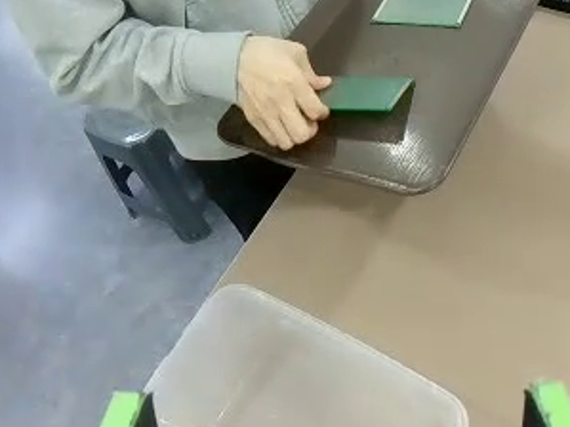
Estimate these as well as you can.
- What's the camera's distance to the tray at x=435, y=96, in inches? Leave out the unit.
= 28.9
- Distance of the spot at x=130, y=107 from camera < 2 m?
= Yes.
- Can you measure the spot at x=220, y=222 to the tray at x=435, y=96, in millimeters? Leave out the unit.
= 1398
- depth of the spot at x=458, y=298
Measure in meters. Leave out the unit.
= 0.808
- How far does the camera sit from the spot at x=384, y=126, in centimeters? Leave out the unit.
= 73.2
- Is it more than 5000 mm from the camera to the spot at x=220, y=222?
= No.
